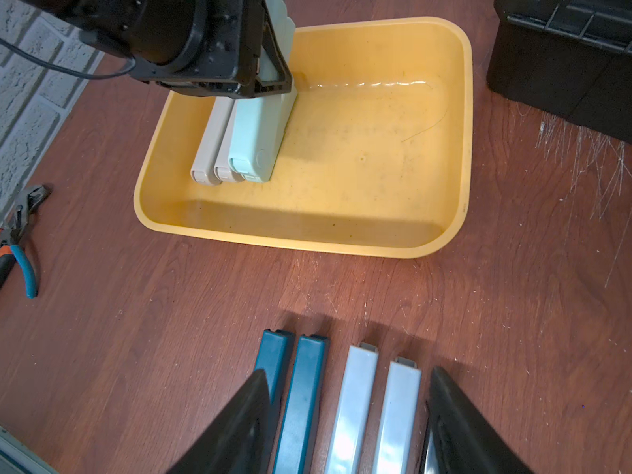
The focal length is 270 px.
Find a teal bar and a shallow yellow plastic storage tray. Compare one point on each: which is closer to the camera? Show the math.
Teal bar: pixel (301, 412), depth ≈ 23.8 cm
Shallow yellow plastic storage tray: pixel (367, 188), depth ≈ 31.7 cm
Depths: 23.8 < 31.7
Closer to the camera: teal bar
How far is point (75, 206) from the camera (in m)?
0.398
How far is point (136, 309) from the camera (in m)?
0.330
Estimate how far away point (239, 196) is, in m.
0.346
